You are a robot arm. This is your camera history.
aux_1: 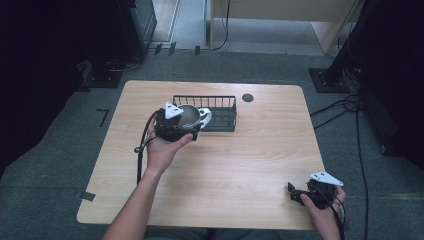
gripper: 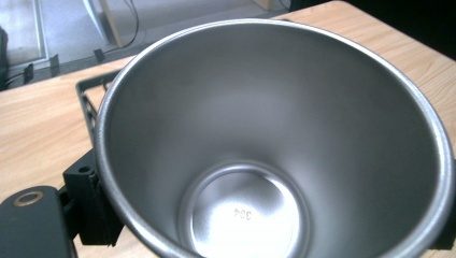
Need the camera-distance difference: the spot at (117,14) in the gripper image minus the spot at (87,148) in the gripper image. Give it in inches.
Compared with the spot at (87,148) in the gripper image, the spot at (117,14) in the gripper image is farther from the lens by 56.5in.

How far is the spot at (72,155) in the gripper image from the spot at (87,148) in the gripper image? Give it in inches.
Straight-line distance, the spot at (72,155) in the gripper image to the spot at (87,148) in the gripper image: 0.7in.

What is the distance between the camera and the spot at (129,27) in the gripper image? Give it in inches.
The z-distance from the camera to the spot at (129,27) in the gripper image is 63.5in.

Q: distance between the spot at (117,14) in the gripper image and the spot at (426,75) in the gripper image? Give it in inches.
distance from the spot at (117,14) in the gripper image to the spot at (426,75) in the gripper image is roughly 75.3in

